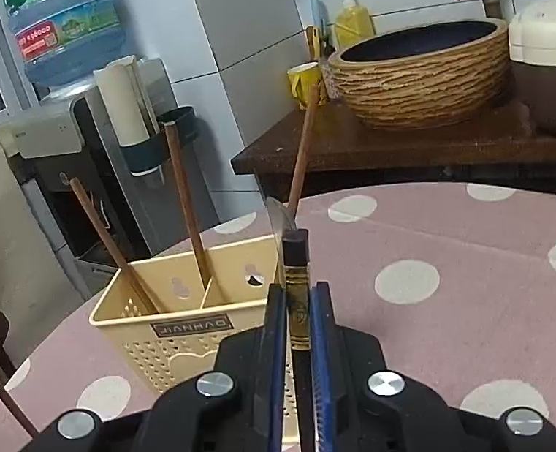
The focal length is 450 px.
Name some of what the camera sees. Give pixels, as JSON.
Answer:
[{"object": "black chopstick", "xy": [302, 368]}]

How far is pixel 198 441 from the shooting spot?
0.067 m

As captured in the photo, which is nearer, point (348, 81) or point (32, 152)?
point (348, 81)

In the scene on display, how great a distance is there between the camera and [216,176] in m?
1.116

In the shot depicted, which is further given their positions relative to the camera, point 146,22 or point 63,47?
point 146,22

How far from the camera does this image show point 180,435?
0.065 meters

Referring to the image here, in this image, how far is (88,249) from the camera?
1.133m

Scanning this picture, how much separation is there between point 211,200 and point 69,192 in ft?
1.216

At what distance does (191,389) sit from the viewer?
78mm

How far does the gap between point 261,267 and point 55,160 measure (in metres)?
0.804

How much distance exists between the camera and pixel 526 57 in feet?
1.823

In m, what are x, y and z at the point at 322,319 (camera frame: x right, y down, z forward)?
(0.011, 0.022, 0.106)

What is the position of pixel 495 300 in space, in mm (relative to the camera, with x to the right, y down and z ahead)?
(204, 75, 387)

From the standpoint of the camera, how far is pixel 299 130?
0.998 meters

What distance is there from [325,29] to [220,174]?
0.484 m

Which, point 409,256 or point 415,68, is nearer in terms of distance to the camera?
point 409,256

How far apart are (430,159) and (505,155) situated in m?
0.130

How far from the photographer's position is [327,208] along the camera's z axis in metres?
0.645
